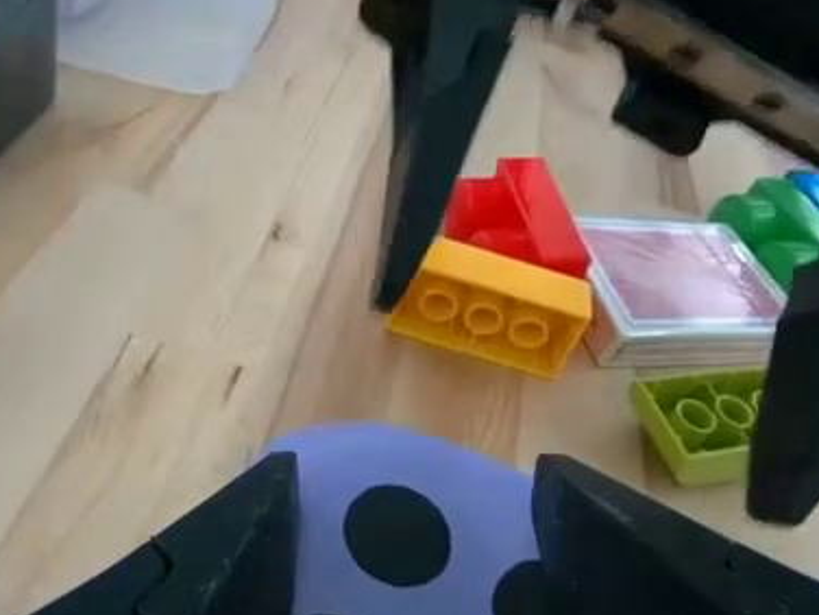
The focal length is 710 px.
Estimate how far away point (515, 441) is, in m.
0.232
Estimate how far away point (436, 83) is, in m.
0.120
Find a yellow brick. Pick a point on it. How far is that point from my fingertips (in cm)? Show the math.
Where the fingertips would meet: pixel (426, 488), depth ≈ 11.0 cm
Yellow brick: pixel (491, 306), depth ≈ 23.6 cm
Forward = object depth - fingertip depth = 23.6 - 11.0 = 12.6 cm
Right of the fingertips ≈ 3.3 cm
Down from the fingertips ≈ -3.8 cm
Distance = √(forward² + right² + down²) = √(12.6² + 3.3² + (-3.8)²) = 13.6 cm
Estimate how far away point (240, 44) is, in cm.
35.7
